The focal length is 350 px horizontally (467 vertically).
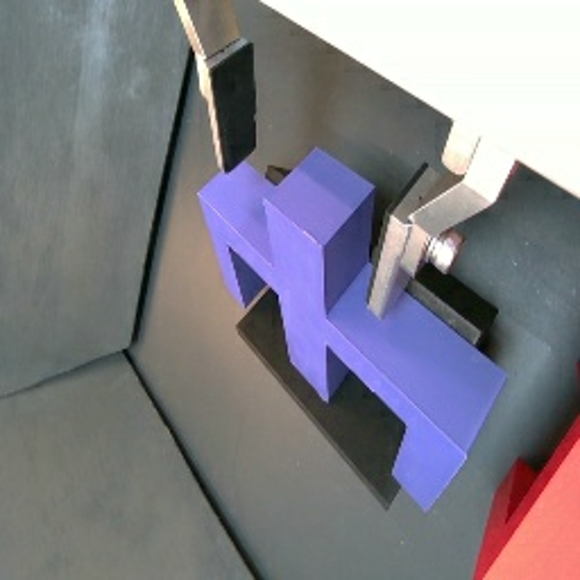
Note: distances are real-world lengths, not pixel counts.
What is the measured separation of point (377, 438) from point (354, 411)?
16 mm

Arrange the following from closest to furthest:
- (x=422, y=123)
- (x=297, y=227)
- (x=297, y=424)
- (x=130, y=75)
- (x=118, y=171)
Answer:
1. (x=297, y=227)
2. (x=422, y=123)
3. (x=297, y=424)
4. (x=130, y=75)
5. (x=118, y=171)

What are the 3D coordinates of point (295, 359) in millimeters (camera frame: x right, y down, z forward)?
(7, 30, 206)

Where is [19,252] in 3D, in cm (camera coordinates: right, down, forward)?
(-25.4, -2.7, 33.7)

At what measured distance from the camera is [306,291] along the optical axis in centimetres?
14.8

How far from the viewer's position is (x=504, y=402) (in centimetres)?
17.3

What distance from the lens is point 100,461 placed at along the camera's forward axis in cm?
34.4

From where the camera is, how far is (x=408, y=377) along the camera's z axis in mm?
132

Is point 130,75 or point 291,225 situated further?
point 130,75

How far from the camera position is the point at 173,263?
0.33 metres

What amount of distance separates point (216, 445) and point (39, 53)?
0.932 ft

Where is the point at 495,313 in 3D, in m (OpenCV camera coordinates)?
(0.099, 0.009, 0.164)

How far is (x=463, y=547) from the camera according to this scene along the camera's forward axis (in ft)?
0.62

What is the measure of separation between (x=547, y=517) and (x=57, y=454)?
40.2 cm

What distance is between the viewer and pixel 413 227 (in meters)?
0.11

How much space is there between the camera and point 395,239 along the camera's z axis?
0.11 m

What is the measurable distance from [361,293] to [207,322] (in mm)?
187

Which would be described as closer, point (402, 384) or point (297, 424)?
point (402, 384)

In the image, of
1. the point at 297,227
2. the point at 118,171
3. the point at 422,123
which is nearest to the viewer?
the point at 297,227

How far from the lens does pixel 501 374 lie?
0.13 metres

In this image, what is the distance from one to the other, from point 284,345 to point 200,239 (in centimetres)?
12.6

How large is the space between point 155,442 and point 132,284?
0.12m

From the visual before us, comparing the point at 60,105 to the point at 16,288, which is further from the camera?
the point at 16,288
